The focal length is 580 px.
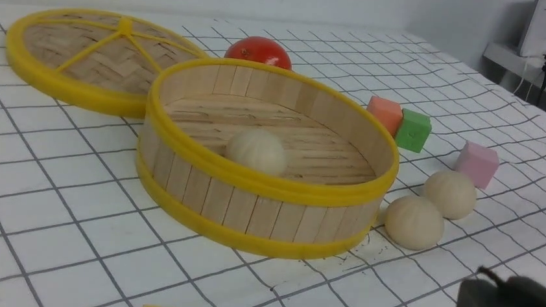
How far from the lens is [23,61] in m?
0.541

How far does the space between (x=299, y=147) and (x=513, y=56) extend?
40.85 inches

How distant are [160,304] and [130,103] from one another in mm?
240

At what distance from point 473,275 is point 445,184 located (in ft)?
0.325

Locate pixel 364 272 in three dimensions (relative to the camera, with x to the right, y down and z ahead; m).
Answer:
(0.072, 0.093, 0.455)

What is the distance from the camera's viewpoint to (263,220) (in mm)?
419

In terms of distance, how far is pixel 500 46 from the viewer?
55.68 inches

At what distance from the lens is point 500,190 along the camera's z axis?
2.213 feet

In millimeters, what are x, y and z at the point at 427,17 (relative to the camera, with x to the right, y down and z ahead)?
(313, -276, 1209)

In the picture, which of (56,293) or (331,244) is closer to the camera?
(56,293)

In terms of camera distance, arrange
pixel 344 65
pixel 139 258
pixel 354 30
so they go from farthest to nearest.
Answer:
pixel 354 30, pixel 344 65, pixel 139 258

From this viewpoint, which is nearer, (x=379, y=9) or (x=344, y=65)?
(x=344, y=65)

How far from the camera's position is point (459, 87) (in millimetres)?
997

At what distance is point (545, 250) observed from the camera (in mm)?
584

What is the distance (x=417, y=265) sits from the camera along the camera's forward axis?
19.26 inches

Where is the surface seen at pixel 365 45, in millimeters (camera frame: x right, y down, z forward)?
(163, -190, 1041)

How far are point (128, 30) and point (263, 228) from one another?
31.4 centimetres

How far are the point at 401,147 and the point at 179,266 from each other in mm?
376

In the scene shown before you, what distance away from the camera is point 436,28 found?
124.9 centimetres

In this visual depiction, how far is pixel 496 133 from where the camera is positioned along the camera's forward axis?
84.7cm

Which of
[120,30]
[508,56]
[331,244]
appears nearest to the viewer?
[331,244]

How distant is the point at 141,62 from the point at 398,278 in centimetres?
32.9
